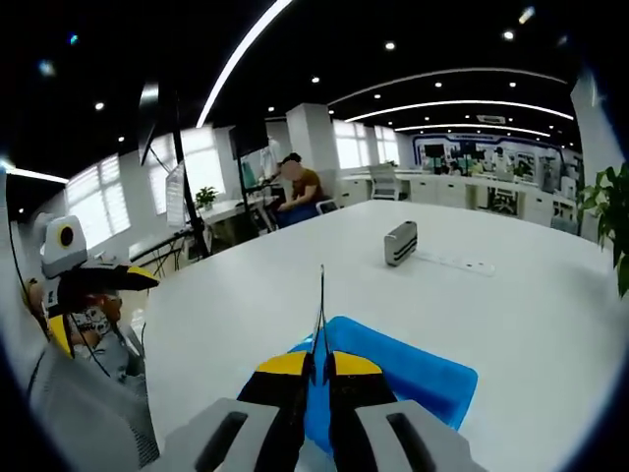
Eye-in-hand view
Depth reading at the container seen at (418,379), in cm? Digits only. 16
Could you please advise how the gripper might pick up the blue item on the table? Grip it gently by one raised edge and lift it slowly, keeping it level.
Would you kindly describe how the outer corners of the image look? Dark, with curved wide-angle distortion
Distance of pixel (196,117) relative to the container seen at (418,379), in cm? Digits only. 463
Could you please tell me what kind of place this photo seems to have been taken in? An open-plan office or lab
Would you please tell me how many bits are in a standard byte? Eight bits
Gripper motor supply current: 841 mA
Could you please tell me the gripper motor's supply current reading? 841 mA
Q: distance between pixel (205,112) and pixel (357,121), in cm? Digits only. 425
